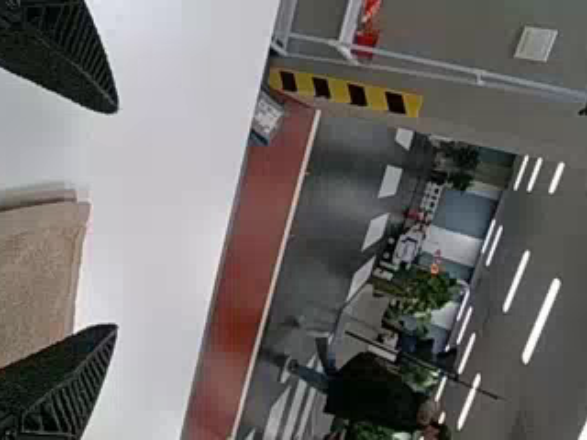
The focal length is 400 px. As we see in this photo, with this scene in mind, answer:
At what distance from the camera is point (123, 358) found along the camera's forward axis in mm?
400

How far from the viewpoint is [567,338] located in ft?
14.914

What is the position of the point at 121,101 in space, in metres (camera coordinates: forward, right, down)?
(0.303, -0.134, -0.092)

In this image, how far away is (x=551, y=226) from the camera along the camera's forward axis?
263.28 inches

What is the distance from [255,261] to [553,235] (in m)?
5.723

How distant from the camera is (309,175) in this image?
3183 millimetres

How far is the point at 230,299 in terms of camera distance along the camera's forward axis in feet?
8.390

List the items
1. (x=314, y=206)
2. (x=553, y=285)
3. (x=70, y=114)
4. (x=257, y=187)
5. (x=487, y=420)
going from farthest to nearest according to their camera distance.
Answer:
(x=487, y=420) → (x=553, y=285) → (x=314, y=206) → (x=257, y=187) → (x=70, y=114)

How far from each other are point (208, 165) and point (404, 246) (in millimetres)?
9168

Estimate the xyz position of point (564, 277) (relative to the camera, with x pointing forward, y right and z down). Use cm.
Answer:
(527.2, 350.6, 75.2)

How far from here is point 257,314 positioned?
3.112 metres

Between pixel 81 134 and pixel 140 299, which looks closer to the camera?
pixel 81 134

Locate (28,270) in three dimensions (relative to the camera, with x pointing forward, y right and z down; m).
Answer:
(0.265, -0.183, 0.035)

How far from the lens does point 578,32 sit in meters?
1.574

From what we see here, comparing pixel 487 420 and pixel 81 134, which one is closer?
pixel 81 134

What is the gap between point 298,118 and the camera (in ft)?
8.648

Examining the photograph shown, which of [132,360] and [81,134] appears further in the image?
[132,360]

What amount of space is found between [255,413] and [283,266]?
1661 mm

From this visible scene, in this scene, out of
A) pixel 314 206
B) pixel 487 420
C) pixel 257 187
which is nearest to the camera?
pixel 257 187

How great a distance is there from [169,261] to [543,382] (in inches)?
222.71

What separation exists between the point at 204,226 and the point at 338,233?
14.130 ft

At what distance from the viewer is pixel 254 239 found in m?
2.598

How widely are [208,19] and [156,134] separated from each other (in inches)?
4.64
